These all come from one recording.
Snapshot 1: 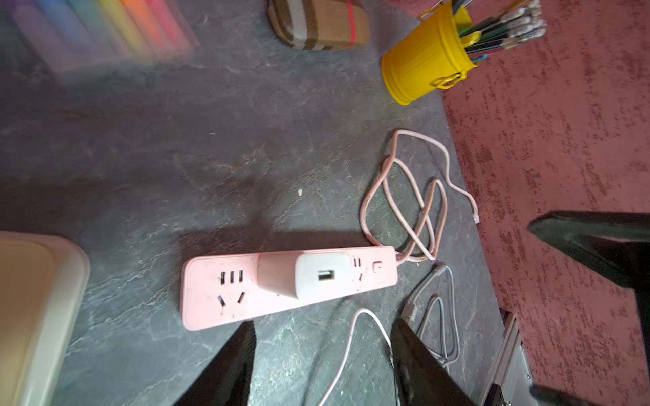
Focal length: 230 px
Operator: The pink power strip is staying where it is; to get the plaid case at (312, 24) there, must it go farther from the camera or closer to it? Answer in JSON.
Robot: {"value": "closer"}
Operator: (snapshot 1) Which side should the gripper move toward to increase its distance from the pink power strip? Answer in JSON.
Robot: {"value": "right"}
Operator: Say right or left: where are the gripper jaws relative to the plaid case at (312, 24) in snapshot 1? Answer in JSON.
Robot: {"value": "right"}
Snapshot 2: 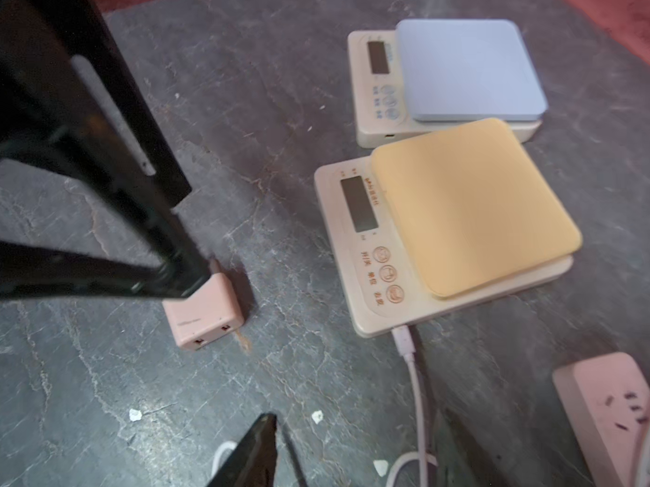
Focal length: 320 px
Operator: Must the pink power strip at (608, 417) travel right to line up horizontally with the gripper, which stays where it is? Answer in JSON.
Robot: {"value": false}
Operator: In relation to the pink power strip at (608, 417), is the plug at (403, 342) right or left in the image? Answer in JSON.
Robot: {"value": "left"}
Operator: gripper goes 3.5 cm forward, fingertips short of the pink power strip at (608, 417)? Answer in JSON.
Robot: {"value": true}
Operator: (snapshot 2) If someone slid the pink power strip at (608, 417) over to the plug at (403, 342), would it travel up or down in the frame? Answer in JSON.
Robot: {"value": "up"}
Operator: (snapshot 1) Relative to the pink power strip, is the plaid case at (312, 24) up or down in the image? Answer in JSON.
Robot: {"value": "up"}
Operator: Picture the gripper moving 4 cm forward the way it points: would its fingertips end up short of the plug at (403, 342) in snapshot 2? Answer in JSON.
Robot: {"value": true}
